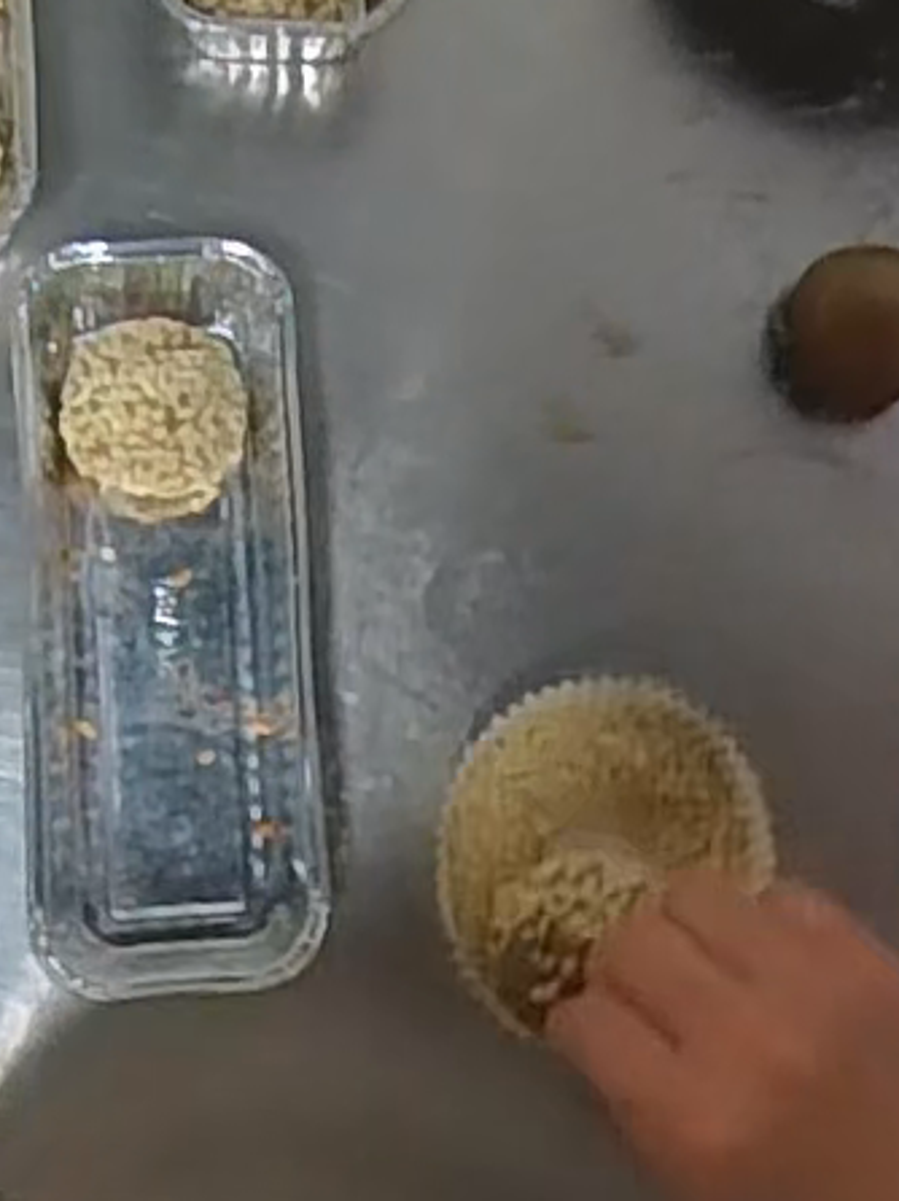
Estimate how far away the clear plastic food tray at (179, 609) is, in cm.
46.2
